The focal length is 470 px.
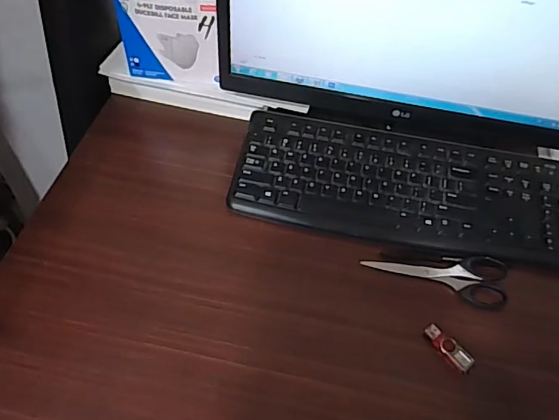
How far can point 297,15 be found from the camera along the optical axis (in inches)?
19.73

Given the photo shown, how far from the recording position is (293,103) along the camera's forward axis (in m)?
0.61

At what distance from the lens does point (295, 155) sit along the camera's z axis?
0.59 m

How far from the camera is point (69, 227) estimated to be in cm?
54.5

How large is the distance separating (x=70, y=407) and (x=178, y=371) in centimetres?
9.6

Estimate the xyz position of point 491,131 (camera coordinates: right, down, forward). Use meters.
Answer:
(0.286, -0.106, 0.640)

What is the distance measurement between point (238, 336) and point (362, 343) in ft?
0.41

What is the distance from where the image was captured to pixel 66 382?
43.0 centimetres

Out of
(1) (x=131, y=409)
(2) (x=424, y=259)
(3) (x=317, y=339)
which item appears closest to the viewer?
(1) (x=131, y=409)

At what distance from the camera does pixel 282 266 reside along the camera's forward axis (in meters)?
0.52

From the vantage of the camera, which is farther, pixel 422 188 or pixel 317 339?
pixel 422 188

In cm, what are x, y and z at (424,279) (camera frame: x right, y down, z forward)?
(16.1, 7.7, 52.6)

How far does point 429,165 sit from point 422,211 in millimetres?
69

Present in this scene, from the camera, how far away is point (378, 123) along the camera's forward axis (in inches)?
25.61

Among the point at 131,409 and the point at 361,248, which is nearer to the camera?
the point at 131,409

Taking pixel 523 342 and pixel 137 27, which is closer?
pixel 523 342

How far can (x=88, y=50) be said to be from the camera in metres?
0.64

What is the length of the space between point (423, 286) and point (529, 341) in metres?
0.12

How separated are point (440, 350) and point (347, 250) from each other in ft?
0.47

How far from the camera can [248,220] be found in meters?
0.55

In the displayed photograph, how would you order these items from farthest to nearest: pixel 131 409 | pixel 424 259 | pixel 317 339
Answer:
pixel 424 259
pixel 317 339
pixel 131 409

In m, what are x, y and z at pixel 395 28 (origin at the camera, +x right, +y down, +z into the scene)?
(0.119, -0.186, 0.486)

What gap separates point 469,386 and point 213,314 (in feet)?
0.85
